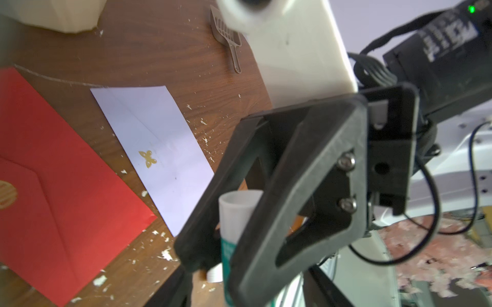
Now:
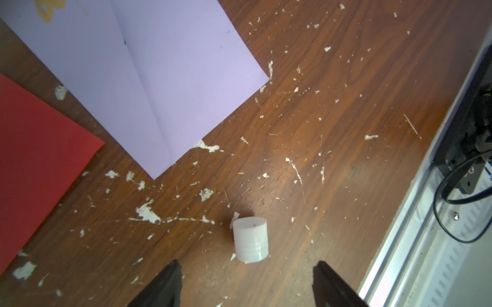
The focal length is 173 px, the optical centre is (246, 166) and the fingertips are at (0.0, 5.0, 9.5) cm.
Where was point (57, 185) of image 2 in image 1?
[132, 234]
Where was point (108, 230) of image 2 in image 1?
[146, 262]
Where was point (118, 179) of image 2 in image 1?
[157, 235]
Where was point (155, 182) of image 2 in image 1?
[173, 238]
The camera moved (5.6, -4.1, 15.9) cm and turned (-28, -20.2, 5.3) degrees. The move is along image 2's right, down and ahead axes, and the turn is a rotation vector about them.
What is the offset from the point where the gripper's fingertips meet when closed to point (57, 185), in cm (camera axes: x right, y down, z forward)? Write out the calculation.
In image 1: (132, 234)
Lens distortion: small
With the camera's turn undone = (132, 234) rotated by (28, 20.2, -5.3) degrees = (212, 148)
Parallax in x = 212 - 57 = 155 px
Pixels from centre = 212 - 246 = -34 px
Depth = (focal length × move right - pixels from centre × move ahead) / parallax = (173 × 5.6 - (-34) × 15.9) / 155 = (968.8 - (-540.6)) / 155 = 1509.4 / 155 = 9.7 cm
Right of the camera = (x - centre x) × depth / focal length = (57 - 246) × 9.7 / 173 = -10.6 cm
Down from the camera = (y - centre y) × depth / focal length = (185 - 166) × 9.7 / 173 = 1.1 cm
From the fingertips = (right, down, depth) - fingertips = (-10.6, 1.1, 9.7) - (0.0, 5.0, 9.5) = (-10.6, -3.9, 0.2) cm
Between the fingers? no
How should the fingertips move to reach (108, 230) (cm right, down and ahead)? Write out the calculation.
In image 1: (146, 262)
Lens distortion: small
With the camera's turn undone = (146, 262) rotated by (28, 20.2, -5.3) degrees = (227, 168)
Parallax in x = 227 - 108 = 119 px
Pixels from centre = 227 - 246 = -19 px
Depth = (focal length × move right - pixels from centre × move ahead) / parallax = (173 × 5.6 - (-19) × 15.9) / 119 = (968.8 - (-302.1)) / 119 = 1270.9 / 119 = 10.7 cm
Right of the camera ≈ -8.6 cm
Down from the camera ≈ 3.7 cm
From the fingertips = (right, down, depth) - fingertips = (-8.6, 3.7, 10.7) - (0.0, 5.0, 9.5) = (-8.6, -1.3, 1.2) cm
Between the fingers? no
